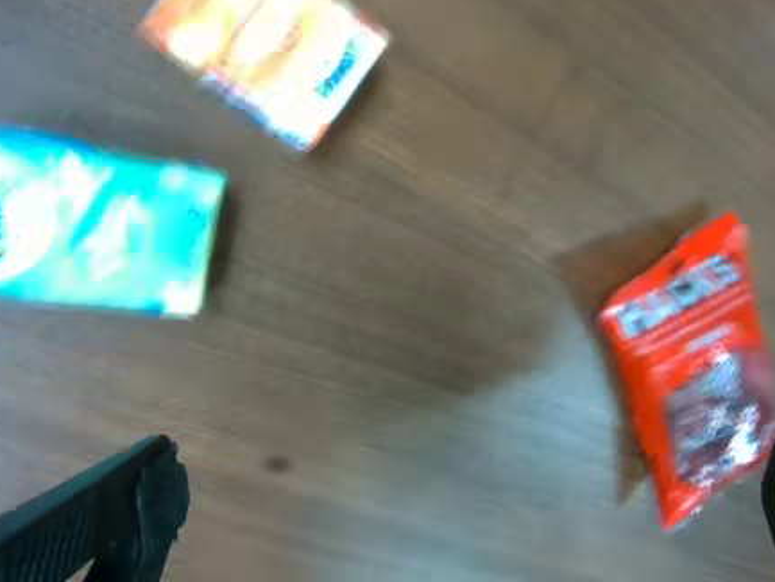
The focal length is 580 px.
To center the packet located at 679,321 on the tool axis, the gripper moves 11.6 cm to the right and 10.4 cm down.
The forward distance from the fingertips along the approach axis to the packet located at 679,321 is 21.1 cm.
